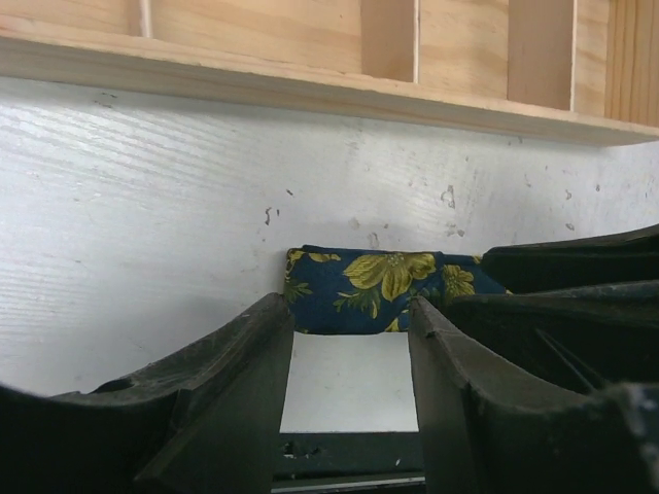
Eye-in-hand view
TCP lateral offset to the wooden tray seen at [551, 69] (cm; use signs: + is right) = 11
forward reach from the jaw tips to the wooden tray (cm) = 17
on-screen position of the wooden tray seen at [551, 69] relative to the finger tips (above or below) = above
